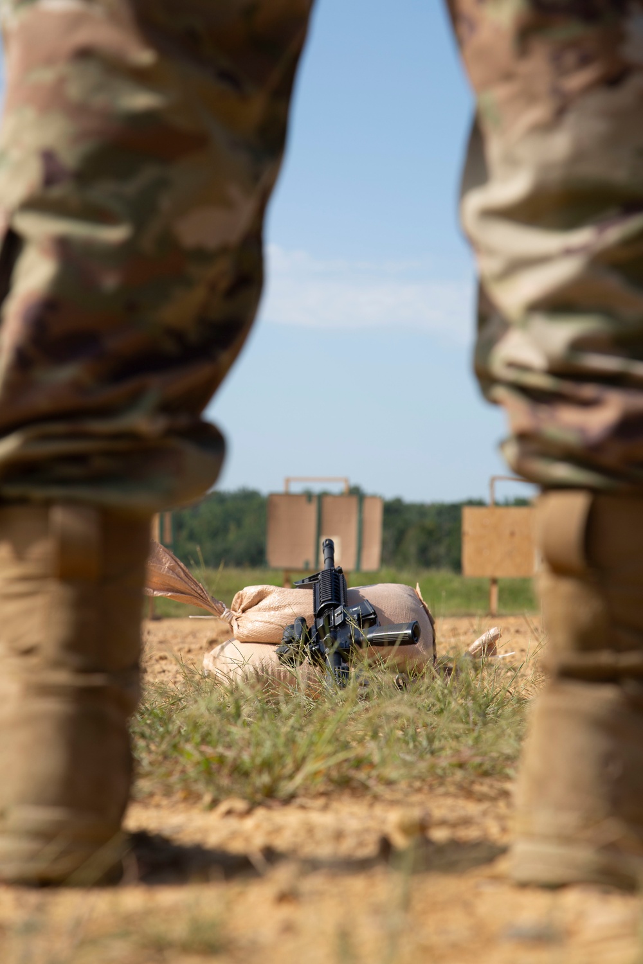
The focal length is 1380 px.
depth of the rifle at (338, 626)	3.00 m
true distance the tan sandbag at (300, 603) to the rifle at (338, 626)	0.26 m
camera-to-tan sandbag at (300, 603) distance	3.24 m
